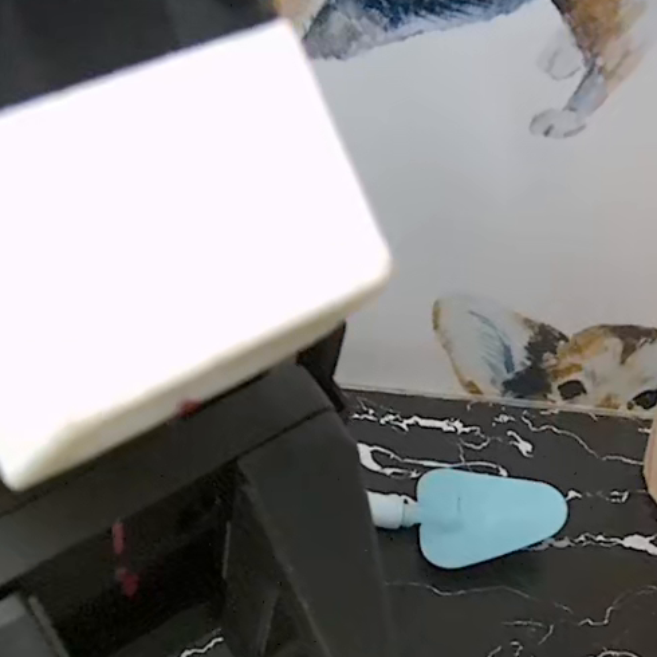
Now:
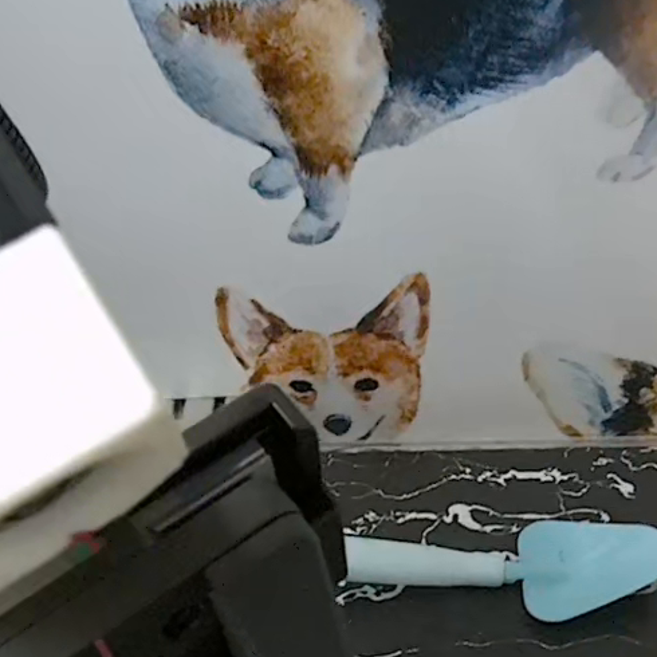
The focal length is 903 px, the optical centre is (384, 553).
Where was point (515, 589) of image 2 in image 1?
[411, 533]
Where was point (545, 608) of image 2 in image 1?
[440, 554]
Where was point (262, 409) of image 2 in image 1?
moved
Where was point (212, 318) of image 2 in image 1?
hidden
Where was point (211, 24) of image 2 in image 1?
out of view
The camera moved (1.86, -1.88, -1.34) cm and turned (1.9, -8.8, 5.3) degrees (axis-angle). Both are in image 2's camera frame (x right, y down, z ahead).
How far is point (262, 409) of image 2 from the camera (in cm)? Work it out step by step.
Same point in image 1: it moved, so can't triangulate
Depth by eye ≈ 17.1 cm
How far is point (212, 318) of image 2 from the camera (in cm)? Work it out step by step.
Same point in image 1: hidden, so can't triangulate
Depth by eye ≈ 61.8 cm
